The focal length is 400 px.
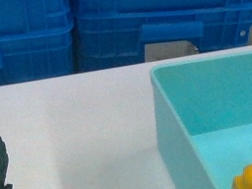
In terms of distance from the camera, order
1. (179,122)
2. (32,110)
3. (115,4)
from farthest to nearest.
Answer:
1. (115,4)
2. (32,110)
3. (179,122)

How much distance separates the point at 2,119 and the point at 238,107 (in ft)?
0.93

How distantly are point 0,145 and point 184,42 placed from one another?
0.59m

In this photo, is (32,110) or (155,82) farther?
(32,110)

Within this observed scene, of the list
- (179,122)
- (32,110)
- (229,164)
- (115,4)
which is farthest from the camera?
(115,4)

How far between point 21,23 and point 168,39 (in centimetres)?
23.6

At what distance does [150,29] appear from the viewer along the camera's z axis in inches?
24.84

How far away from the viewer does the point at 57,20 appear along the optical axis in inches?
22.51

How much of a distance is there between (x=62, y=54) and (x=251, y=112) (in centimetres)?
29.1

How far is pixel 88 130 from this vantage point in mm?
477

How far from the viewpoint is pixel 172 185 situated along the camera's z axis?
0.41 m

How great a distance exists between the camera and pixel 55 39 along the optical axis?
58.4cm

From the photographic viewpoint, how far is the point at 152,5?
2.047 ft

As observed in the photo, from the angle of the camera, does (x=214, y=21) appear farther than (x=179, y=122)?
Yes

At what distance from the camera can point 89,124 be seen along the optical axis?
1.592 feet

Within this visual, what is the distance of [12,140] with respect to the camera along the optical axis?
1.531 feet

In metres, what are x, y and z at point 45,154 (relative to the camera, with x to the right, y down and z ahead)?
(-0.087, 0.064, 0.448)

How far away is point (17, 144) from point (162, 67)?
19.0 centimetres

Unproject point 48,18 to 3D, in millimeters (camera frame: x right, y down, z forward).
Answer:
(-110, -109, 566)

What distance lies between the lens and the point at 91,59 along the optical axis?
664 millimetres

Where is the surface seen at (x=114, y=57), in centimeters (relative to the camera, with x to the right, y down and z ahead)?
(-1.9, -6.2, 66.7)

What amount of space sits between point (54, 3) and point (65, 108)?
156 mm

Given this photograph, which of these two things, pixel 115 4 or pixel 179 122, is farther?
pixel 115 4
